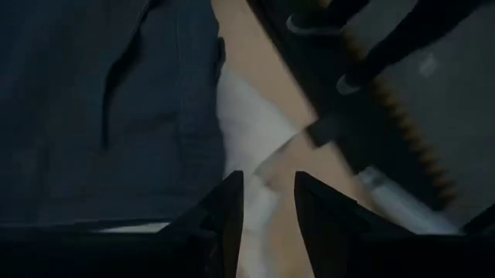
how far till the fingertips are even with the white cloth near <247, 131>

15.5 cm

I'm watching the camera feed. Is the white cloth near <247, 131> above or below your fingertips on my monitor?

above

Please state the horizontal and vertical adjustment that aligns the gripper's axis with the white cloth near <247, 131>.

left: 1.2 cm, then down: 2.5 cm

